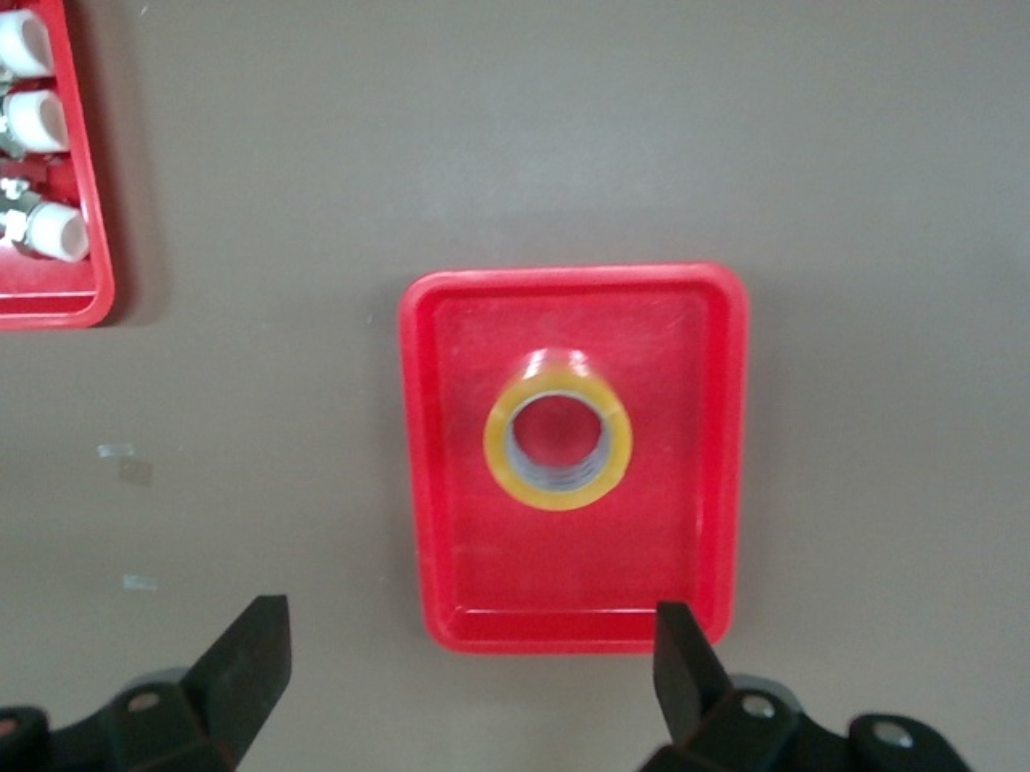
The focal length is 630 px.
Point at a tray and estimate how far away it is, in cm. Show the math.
Location: (444, 533)
Endpoints: (410, 467), (740, 455)
Size in pixels = sqrt((740 - 410)^2 + (467 - 455)^2) = 330 px
Physical size: about 26.5 cm
Depth = focal length * physical size / size in pixels = 630 * 26.5 / 330 = 50.6 cm
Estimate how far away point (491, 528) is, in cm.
54.9
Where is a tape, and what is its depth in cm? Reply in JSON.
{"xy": [559, 447], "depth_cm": 52.8}
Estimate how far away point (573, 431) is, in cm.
52.4
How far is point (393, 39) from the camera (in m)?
0.46
